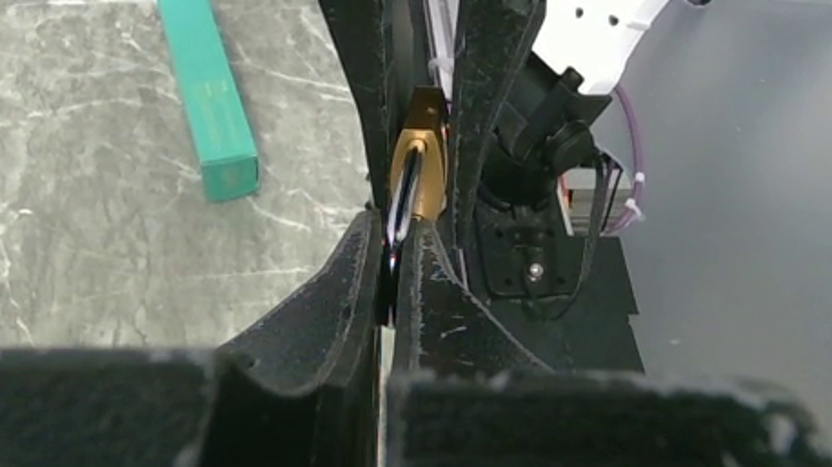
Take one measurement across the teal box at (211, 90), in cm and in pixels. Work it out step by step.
Real span ~ 3.9 cm
Edge pixels: (182, 98), (235, 85)
Span in pixels = sqrt((235 - 182)**2 + (98 - 85)**2) = 55 px
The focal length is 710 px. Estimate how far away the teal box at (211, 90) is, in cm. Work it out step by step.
Distance from the camera = focal length * real span / span in pixels = 710 * 3.9 / 55 = 50.3 cm
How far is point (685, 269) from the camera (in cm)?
55.2
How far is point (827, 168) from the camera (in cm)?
64.5
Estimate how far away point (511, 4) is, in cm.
15.2
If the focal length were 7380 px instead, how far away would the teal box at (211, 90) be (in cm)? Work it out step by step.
Distance from the camera = focal length * real span / span in pixels = 7380 * 3.9 / 55 = 523.3 cm
